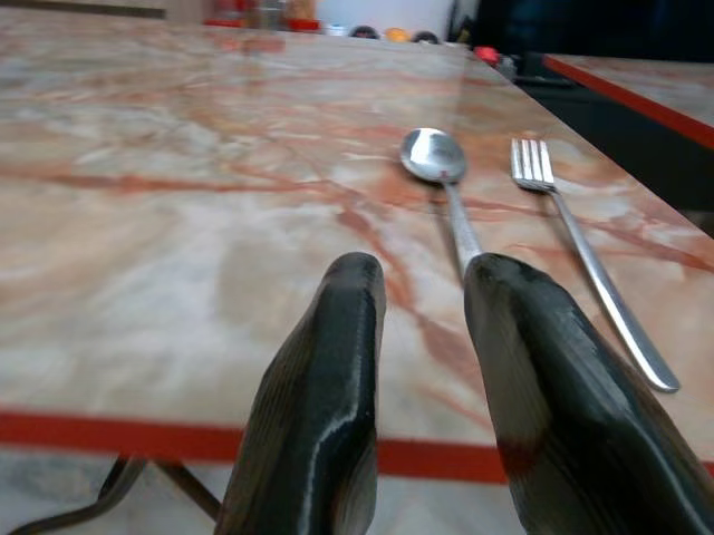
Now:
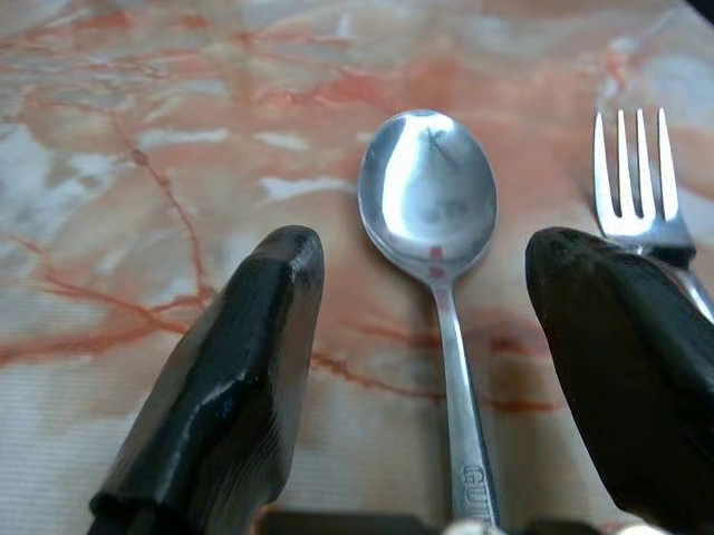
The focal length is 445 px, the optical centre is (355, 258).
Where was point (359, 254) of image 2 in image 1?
[399, 176]
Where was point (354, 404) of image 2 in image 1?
[403, 211]
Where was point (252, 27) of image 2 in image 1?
[322, 102]
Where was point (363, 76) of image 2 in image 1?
[390, 126]
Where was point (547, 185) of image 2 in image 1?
[488, 168]
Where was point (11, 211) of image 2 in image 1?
[206, 148]
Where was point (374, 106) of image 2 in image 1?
[399, 137]
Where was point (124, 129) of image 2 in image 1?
[257, 129]
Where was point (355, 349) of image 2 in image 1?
[401, 200]
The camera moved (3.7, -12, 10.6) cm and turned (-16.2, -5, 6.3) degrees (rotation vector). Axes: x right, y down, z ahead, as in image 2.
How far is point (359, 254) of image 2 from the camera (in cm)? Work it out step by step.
Same point in image 1: (399, 176)
Lens distortion: small
Without the rotation = (399, 176) rotated by (16.2, 5, -6.3) degrees = (428, 26)
Parallax in y = 26 - 254 = -228 px
Pixels from centre = 26 - 258 = -232 px
Depth = (focal length × move down - pixels from centre × move ahead) / parallax = (445 × (-12) - (-232) × 10.6) / (-228) = (-5340 - (-2459.2)) / (-228) = -2880.8 / (-228) = 12.6 cm
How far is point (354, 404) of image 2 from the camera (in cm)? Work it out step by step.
Same point in image 1: (403, 211)
Lens distortion: small
Without the rotation = (403, 211) rotated by (16.2, 5, -6.3) degrees = (435, 67)
Parallax in y = 67 - 404 = -337 px
Pixels from centre = 67 - 258 = -191 px
Depth = (focal length × move down - pixels from centre × move ahead) / parallax = (445 × (-12) - (-191) × 10.6) / (-337) = (-5340 - (-2024.6)) / (-337) = -3315.4 / (-337) = 9.8 cm
